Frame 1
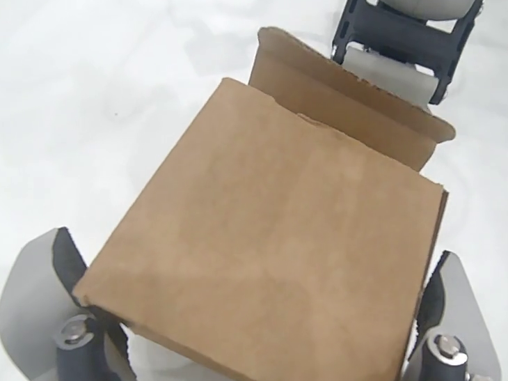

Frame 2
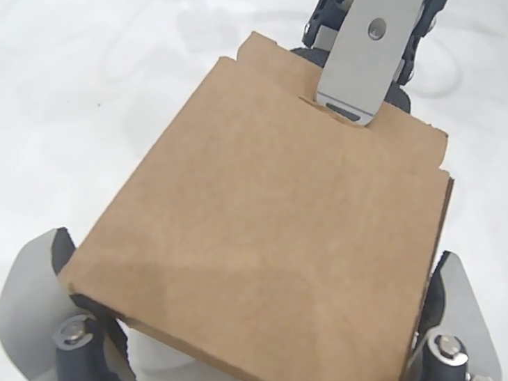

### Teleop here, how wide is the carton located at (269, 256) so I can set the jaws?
97 millimetres

